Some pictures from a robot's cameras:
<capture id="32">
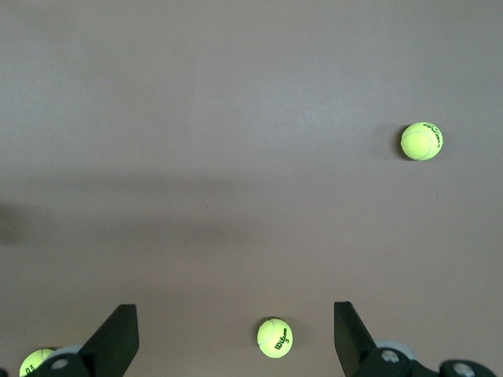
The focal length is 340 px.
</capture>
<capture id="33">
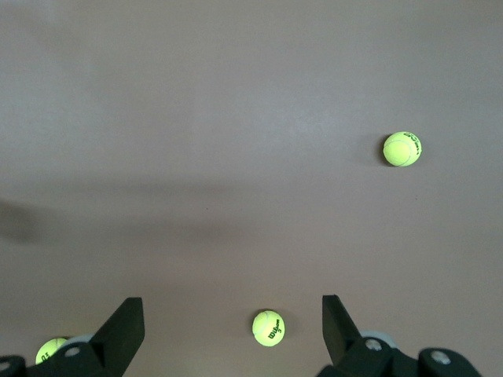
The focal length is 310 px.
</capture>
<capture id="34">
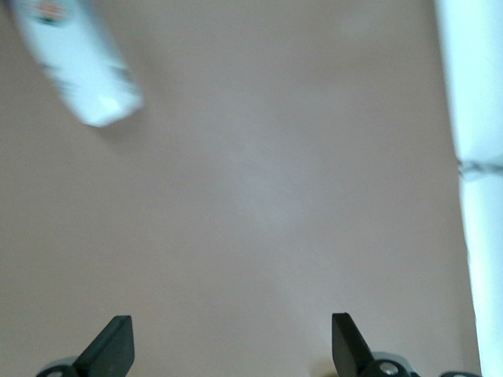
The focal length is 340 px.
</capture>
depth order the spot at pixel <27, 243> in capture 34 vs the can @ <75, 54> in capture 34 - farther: spot at pixel <27, 243> in capture 34
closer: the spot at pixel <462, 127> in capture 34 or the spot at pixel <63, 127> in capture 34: spot at pixel <63, 127> in capture 34
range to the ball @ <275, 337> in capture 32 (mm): 609
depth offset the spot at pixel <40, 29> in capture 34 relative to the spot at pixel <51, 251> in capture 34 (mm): -129
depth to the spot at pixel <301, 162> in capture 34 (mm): 520
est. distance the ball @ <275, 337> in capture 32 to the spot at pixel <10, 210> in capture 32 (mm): 554
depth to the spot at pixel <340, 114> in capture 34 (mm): 505
